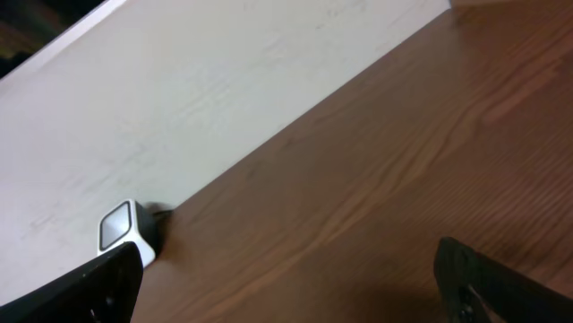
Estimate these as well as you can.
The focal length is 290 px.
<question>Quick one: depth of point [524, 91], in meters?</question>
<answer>0.322 meters.</answer>
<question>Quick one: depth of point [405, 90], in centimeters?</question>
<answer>46.5 centimeters.</answer>
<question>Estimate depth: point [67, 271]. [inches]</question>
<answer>24.5 inches.</answer>
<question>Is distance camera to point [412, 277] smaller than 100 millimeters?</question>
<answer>No.</answer>
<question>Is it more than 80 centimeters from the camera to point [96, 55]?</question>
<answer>No.</answer>
